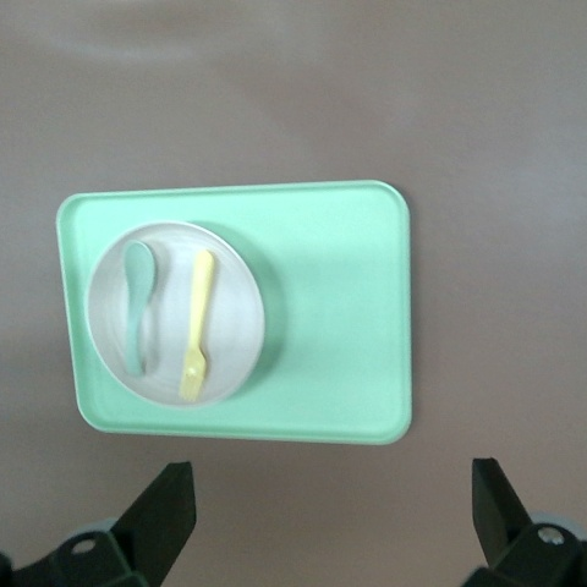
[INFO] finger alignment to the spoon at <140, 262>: Left by 22 centimetres and up by 6 centimetres.
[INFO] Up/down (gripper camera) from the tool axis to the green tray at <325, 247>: Up.
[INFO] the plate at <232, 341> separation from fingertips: 36 centimetres.
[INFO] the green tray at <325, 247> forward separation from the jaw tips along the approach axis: 32 centimetres.
